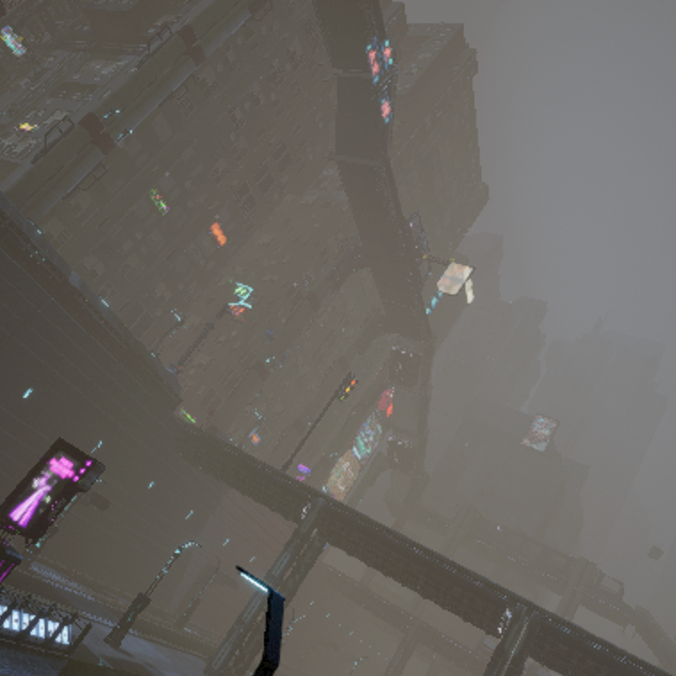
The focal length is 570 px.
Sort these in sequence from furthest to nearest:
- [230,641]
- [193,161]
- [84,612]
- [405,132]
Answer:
[405,132]
[193,161]
[230,641]
[84,612]

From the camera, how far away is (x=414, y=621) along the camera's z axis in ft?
199

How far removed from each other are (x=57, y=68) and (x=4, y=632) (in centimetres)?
4246

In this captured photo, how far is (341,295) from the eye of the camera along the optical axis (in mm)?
73562

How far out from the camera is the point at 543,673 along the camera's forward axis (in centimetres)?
5341

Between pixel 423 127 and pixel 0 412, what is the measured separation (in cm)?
6111

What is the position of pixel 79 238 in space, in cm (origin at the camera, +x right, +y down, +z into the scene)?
(-1898, -698, 4399)

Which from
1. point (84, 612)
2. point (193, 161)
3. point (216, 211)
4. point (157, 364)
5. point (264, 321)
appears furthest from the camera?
point (264, 321)

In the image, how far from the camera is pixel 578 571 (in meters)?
68.0

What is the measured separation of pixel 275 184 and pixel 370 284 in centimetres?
2498

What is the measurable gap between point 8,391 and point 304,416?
34.4 m

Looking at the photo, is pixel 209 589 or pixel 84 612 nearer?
pixel 84 612

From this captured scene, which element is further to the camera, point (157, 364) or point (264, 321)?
point (264, 321)

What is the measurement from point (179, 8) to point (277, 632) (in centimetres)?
5175

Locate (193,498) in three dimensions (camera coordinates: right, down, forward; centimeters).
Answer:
(-1143, 1292, 4423)

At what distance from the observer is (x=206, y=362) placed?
59067mm

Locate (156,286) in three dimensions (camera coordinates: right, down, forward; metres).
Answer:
(-15.02, -3.92, 48.78)

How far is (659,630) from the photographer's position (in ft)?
208

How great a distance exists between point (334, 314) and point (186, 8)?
3566cm

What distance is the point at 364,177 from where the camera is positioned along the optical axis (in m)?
51.7

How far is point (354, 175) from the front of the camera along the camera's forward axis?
172 feet

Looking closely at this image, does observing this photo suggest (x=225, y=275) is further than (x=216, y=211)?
Yes

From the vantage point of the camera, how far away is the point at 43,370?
3187 centimetres
